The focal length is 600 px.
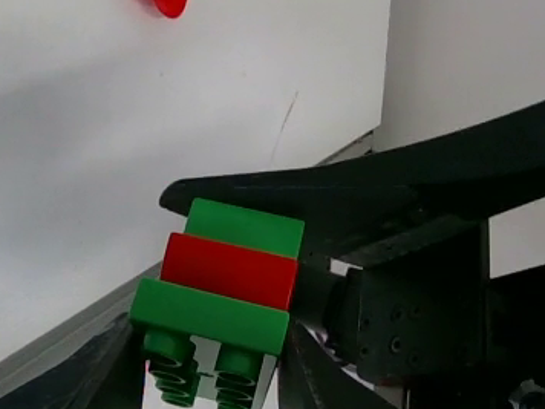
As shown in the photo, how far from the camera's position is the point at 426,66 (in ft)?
2.557

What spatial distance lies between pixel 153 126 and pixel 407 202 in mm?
287

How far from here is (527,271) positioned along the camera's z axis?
0.176m

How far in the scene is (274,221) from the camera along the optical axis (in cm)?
16.7

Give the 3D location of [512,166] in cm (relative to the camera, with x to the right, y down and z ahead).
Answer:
(5.8, -0.9, 15.2)

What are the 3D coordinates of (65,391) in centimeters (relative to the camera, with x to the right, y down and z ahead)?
(-3.2, 2.9, 9.0)

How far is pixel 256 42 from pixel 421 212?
1.212 ft

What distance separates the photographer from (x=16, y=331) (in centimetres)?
35.0

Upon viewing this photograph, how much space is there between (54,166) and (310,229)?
0.728 feet

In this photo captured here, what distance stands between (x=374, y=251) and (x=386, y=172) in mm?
41

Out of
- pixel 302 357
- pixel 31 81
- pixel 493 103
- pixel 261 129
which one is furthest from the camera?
pixel 493 103

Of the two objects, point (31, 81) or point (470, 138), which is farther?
point (31, 81)

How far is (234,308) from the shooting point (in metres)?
0.123

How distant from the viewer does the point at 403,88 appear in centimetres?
80.5

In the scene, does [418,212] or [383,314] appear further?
[383,314]

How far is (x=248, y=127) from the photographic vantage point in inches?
20.76

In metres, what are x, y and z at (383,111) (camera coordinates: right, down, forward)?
(0.147, -0.123, 0.830)

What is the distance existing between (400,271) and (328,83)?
46.6 centimetres

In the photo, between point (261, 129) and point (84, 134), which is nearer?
point (84, 134)

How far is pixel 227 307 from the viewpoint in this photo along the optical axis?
0.123 m

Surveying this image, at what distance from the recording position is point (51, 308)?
371mm

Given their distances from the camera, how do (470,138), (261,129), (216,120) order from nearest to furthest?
(470,138) < (216,120) < (261,129)

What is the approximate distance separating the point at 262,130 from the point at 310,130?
3.67 inches
